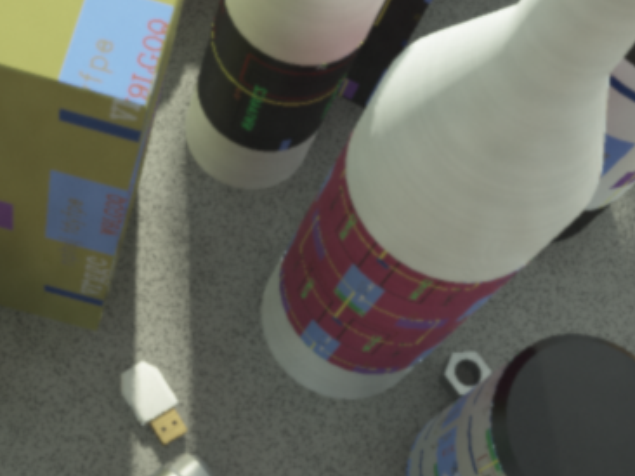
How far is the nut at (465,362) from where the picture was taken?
Close to 0.553 m.

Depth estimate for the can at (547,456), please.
Looks like 0.431 m.

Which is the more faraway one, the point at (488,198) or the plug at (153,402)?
The plug at (153,402) is further.

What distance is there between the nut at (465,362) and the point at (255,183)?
My estimate is 0.126 m.

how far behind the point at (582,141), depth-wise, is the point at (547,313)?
By about 0.227 m.

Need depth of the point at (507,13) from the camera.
I'd say 0.344 m.

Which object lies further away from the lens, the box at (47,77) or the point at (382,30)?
The point at (382,30), I'd say.

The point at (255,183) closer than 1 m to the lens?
yes

